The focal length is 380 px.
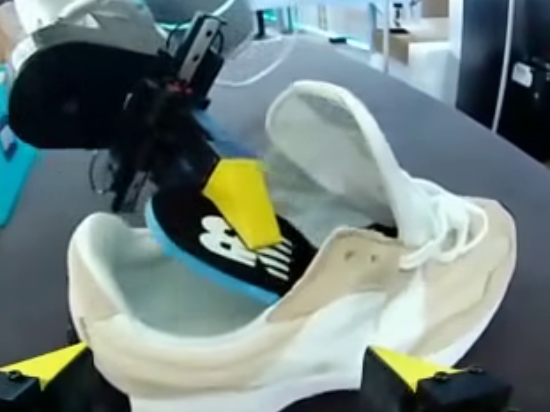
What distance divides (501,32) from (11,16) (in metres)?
2.586

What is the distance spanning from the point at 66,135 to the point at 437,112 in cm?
51.4

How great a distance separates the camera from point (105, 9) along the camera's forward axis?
0.217 m

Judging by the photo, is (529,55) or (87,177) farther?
(529,55)

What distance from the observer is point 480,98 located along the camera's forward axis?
181.4cm

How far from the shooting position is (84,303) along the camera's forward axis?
0.134 m

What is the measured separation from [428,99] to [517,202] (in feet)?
0.933

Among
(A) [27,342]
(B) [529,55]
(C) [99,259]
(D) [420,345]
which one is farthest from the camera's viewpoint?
(B) [529,55]

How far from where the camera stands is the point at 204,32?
0.174 metres

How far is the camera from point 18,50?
0.145 meters

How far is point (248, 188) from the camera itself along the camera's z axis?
161 millimetres

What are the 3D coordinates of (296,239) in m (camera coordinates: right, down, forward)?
(0.010, 0.016, 0.176)

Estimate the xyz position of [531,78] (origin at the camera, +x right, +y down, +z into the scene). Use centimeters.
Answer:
(139.1, -66.7, 157.1)

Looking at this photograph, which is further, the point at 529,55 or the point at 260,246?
the point at 529,55

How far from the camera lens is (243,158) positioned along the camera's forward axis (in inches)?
6.51

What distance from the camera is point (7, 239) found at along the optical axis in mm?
325

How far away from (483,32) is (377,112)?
1.647 metres

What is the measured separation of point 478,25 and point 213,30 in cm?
199.1

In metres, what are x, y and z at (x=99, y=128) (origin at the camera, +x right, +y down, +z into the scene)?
(-0.095, -0.043, 0.186)

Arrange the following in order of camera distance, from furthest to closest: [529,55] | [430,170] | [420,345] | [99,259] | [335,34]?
[335,34] → [529,55] → [430,170] → [420,345] → [99,259]

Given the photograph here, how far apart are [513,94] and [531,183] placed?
70.58 inches

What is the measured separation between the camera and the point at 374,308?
159mm

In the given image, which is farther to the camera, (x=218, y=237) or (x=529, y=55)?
(x=529, y=55)
